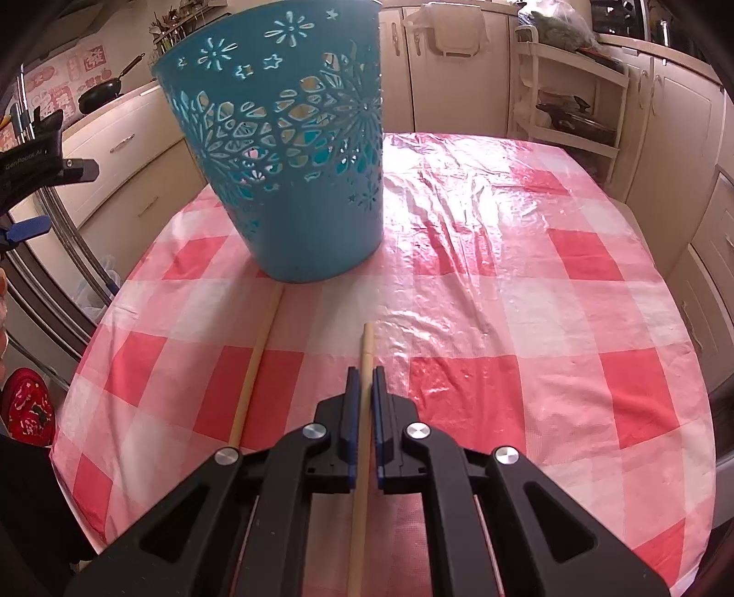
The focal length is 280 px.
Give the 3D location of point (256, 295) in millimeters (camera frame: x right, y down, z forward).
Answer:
(-74, -9, 180)

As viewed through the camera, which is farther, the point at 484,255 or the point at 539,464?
the point at 484,255

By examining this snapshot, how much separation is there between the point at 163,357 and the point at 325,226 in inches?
5.54

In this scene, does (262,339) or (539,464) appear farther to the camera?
(262,339)

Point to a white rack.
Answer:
(569, 92)

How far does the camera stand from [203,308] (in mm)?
178

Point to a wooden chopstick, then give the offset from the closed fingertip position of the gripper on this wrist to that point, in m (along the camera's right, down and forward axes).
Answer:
[366,342], offset (-0.001, -0.019, 0.014)

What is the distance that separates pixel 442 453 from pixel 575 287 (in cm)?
14.9

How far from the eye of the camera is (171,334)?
167mm

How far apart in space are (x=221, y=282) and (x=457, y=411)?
18.2 cm

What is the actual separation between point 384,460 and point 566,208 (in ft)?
0.849

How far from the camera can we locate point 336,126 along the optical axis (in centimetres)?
10.8

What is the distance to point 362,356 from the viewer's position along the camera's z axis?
139 mm

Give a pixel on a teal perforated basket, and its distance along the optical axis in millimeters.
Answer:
[289,152], 108 millimeters

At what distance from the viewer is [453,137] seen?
31.9 centimetres

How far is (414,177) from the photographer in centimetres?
25.1

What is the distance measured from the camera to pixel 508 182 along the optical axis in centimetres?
23.3

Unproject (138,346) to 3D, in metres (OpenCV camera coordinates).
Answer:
(-0.175, 0.030, 0.163)

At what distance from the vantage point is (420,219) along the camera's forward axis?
20.7 centimetres

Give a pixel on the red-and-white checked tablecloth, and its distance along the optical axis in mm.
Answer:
(528, 285), 155 mm

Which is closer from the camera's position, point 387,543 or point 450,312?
point 387,543
